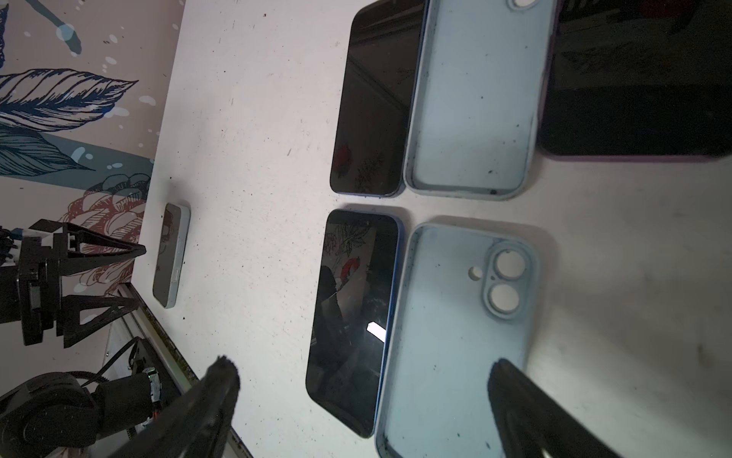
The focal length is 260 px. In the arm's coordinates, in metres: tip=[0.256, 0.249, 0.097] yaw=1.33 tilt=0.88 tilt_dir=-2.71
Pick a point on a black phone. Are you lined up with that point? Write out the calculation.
Black phone: at (384, 40)
Going straight down, the gripper lands at: (442, 331)
Error right in the picture ~ -0.029 m
Error up in the picture ~ 0.200 m
Picture right, in the arm's axes = (cos(yaw), sin(yaw)) = (cos(1.33), sin(1.33)) = (0.238, 0.971)
Picture up, in the arm's axes = (-sin(yaw), cos(yaw)) = (-0.971, 0.238)
Move = error right * picture right + error up * picture up = -0.029 * (0.238, 0.971) + 0.200 * (-0.971, 0.238) = (-0.201, 0.019) m
Target = tip + move = (0.256, 0.249) + (-0.201, 0.019) = (0.055, 0.268) m
Length of the move = sqrt((-0.201)**2 + 0.019**2) = 0.202 m
Lined up (within 0.02 m)? 0.202 >= 0.02, so no
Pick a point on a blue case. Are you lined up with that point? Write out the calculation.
Blue case: at (453, 334)
Going straight down, the gripper lands at: (442, 331)
Error right in the picture ~ 0.006 m
Error up in the picture ~ -0.001 m
Picture right, in the arm's axes = (cos(yaw), sin(yaw)) = (cos(1.33), sin(1.33)) = (0.238, 0.971)
Picture up, in the arm's axes = (-sin(yaw), cos(yaw)) = (-0.971, 0.238)
Move = error right * picture right + error up * picture up = 0.006 * (0.238, 0.971) + (-0.001) * (-0.971, 0.238) = (0.002, 0.006) m
Target = tip + move = (0.256, 0.249) + (0.002, 0.006) = (0.258, 0.255) m
Length of the move = sqrt(0.002**2 + 0.006**2) = 0.006 m
Lined up (within 0.02 m)? 0.006 < 0.02, so yes
